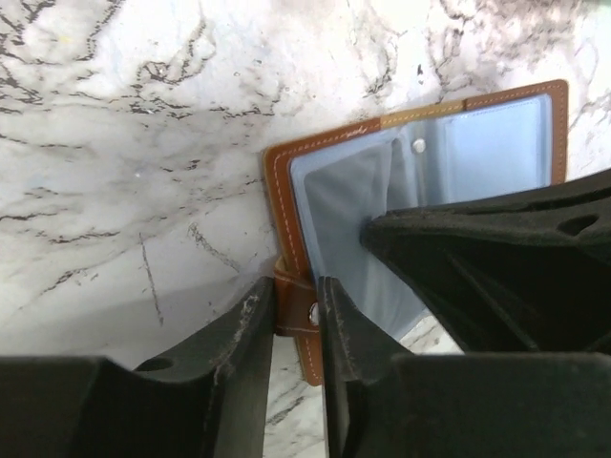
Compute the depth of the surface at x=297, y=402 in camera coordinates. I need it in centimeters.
17.8 cm

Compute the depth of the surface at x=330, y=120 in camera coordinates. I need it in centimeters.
16.0 cm

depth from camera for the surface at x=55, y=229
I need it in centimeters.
11.7 cm

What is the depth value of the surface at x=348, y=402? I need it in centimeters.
4.7 cm

